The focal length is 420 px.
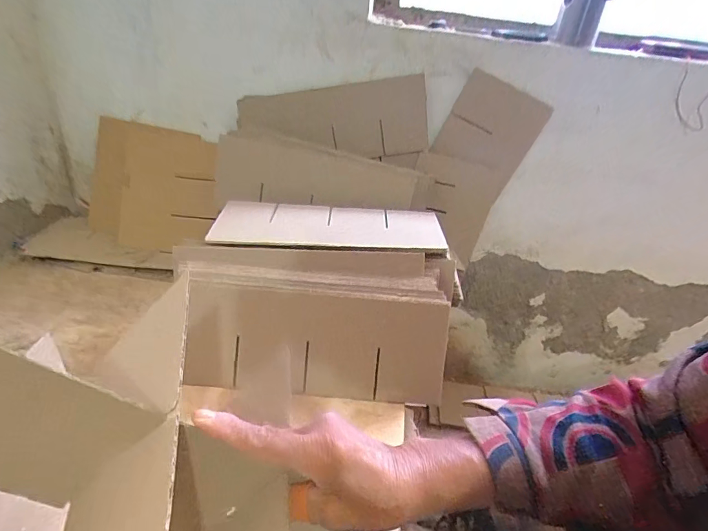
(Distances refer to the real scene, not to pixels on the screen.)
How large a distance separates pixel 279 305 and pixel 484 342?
2.199ft

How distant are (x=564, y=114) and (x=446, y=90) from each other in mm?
228

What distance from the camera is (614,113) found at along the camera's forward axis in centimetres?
78.3

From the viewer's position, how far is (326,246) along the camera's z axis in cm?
60.2

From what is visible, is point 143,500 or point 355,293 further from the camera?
point 355,293

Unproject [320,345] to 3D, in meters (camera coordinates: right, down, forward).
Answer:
(-0.043, 0.103, 0.544)

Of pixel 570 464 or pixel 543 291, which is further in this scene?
pixel 543 291

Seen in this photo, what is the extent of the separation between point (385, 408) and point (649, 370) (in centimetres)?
86.2

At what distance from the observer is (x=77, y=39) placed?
2.737 feet

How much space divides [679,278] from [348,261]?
2.578ft

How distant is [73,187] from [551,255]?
3.395 ft

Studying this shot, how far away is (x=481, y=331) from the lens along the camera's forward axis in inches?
40.63

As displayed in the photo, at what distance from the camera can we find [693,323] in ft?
3.145

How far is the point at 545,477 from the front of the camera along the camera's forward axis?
29.7cm

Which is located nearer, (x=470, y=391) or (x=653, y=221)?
(x=653, y=221)

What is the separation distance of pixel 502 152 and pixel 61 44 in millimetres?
914

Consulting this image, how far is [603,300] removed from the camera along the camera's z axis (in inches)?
37.82

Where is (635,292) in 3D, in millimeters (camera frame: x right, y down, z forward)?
(628, 60, 942)

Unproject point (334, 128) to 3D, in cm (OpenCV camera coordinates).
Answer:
(-3.8, -26.3, 81.3)

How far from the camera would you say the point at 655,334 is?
3.211 feet

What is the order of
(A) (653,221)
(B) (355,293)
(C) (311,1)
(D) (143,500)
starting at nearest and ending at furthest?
(D) (143,500)
(B) (355,293)
(C) (311,1)
(A) (653,221)

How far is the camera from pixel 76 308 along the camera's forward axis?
0.682 m

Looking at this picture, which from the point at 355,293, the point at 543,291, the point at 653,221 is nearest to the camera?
the point at 355,293
